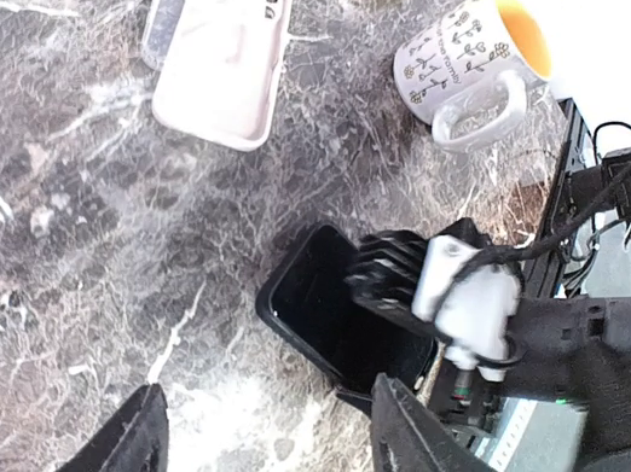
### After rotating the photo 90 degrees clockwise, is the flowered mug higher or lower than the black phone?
Lower

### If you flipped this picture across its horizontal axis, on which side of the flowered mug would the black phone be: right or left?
Left

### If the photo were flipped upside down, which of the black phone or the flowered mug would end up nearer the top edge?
The black phone

